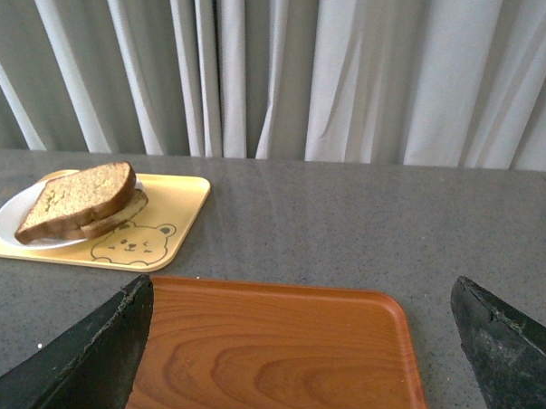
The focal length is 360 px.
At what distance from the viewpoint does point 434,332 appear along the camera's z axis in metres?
0.36

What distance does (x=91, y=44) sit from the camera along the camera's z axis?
0.64m

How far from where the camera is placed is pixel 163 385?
12.60 inches

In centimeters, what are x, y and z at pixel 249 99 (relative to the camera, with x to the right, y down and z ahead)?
(-4.2, -19.0, 64.8)

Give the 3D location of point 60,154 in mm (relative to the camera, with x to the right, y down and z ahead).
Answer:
(-444, -105, 747)

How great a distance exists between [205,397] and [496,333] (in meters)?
0.29

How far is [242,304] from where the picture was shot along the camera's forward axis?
395 millimetres

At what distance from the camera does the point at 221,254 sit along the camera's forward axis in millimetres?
469

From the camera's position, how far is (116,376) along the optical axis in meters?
0.08

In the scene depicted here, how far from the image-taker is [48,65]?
2.238 feet

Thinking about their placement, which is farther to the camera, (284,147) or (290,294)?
(284,147)

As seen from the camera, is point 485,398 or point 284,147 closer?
point 485,398

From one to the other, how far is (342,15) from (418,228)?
1.068ft

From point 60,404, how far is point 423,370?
13.42 inches

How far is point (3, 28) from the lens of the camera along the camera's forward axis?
2.093ft

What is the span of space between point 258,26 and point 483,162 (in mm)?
455

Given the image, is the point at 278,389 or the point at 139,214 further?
the point at 139,214

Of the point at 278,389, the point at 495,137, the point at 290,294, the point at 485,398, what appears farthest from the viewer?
the point at 495,137

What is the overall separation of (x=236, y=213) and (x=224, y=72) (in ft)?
0.82

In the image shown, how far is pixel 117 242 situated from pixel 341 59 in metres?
0.43

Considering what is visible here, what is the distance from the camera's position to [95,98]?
2.231 feet

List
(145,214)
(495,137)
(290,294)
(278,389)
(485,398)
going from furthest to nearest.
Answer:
(495,137) > (145,214) > (290,294) > (278,389) > (485,398)

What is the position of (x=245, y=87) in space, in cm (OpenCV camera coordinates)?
(-4.8, -20.5, 63.0)
